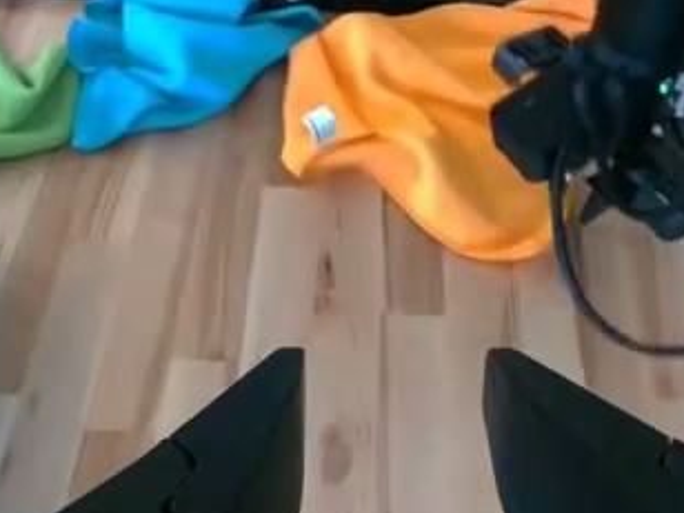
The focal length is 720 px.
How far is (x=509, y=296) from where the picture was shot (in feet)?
1.613

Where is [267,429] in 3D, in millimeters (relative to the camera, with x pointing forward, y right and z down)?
(77, -8, 18)

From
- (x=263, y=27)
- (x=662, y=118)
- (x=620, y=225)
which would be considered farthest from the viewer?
(x=263, y=27)

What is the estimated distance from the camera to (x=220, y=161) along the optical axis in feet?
1.805

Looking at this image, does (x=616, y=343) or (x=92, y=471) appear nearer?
(x=92, y=471)

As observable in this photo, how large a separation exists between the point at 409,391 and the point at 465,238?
0.117m

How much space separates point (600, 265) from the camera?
1.666ft

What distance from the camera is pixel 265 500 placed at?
73 millimetres

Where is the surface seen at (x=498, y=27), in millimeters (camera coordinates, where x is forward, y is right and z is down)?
(592, 129, -188)

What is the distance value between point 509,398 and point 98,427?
0.387 metres

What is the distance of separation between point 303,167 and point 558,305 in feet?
0.665

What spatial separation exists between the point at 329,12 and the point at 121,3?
18.1 centimetres

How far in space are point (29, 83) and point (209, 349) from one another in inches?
9.82

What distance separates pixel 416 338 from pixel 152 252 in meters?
0.192

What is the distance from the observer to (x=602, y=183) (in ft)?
1.380

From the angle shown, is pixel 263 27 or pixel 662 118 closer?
pixel 662 118

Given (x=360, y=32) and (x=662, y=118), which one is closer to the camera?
(x=662, y=118)

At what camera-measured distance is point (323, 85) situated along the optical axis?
530 millimetres

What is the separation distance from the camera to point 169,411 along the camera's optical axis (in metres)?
0.438

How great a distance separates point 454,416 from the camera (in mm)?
443

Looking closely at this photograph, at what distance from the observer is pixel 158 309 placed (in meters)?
0.477

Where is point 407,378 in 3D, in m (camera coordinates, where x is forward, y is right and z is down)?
(0.455, 0.041, 0.077)

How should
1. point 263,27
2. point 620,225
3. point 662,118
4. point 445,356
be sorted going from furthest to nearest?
1. point 263,27
2. point 620,225
3. point 445,356
4. point 662,118
